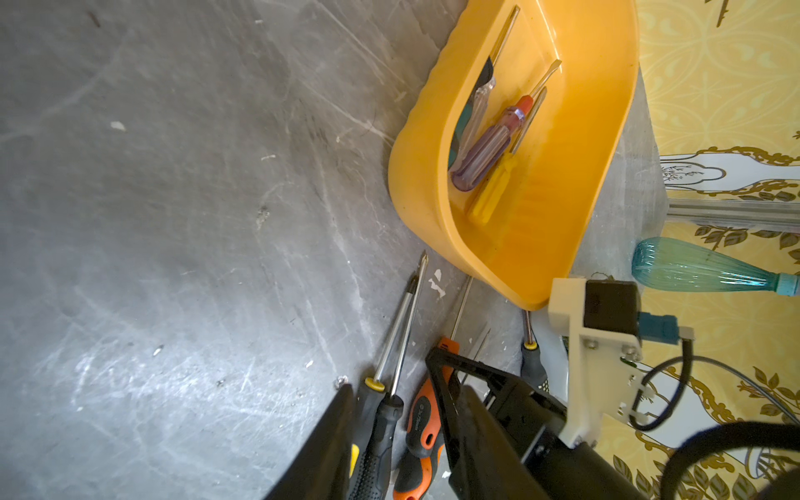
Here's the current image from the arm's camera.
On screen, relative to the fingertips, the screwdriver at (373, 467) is lower.
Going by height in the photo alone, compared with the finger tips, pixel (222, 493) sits lower.
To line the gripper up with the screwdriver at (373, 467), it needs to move 0.019 metres to the left.
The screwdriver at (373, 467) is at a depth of 0.187 metres.
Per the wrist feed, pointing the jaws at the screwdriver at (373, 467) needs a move down.
